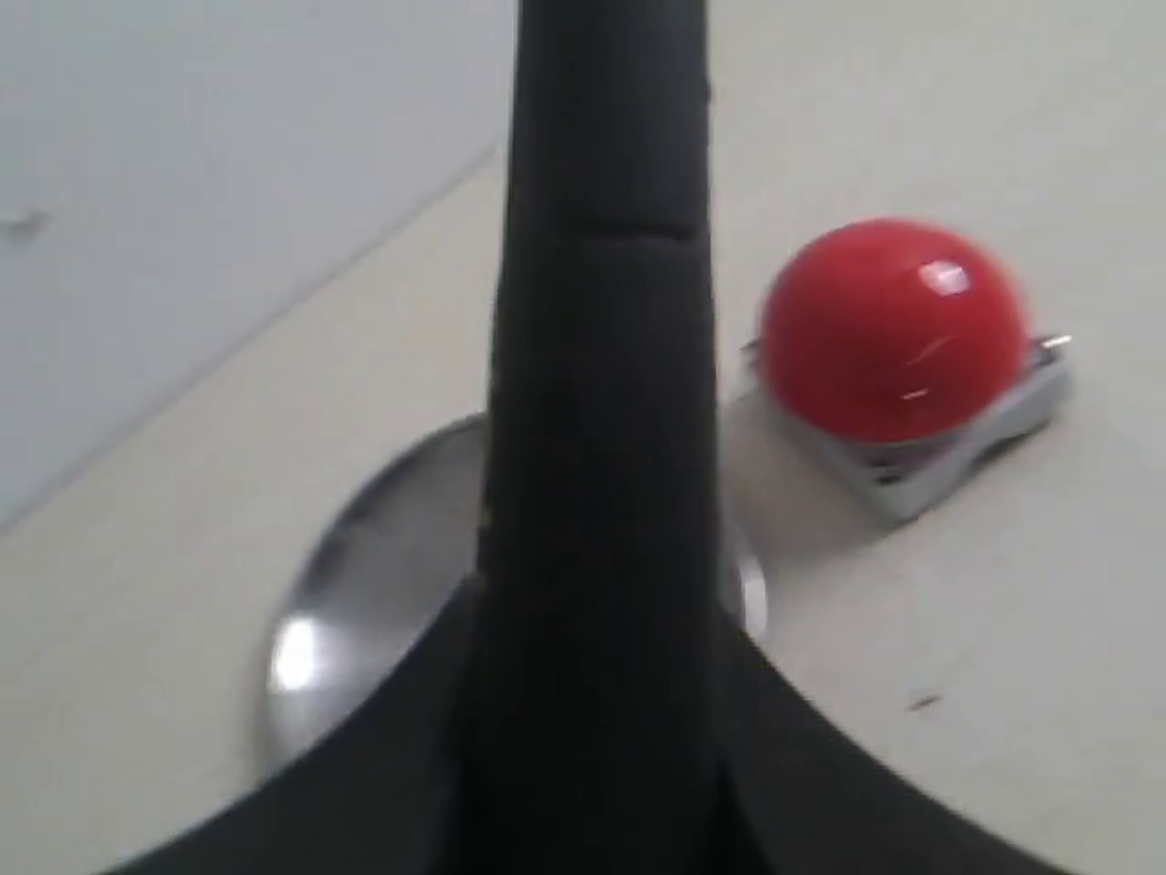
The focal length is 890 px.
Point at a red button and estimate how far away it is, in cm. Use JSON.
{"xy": [893, 327], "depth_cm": 29.0}
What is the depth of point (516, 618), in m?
0.07
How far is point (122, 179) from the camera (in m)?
0.45
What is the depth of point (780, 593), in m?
0.32
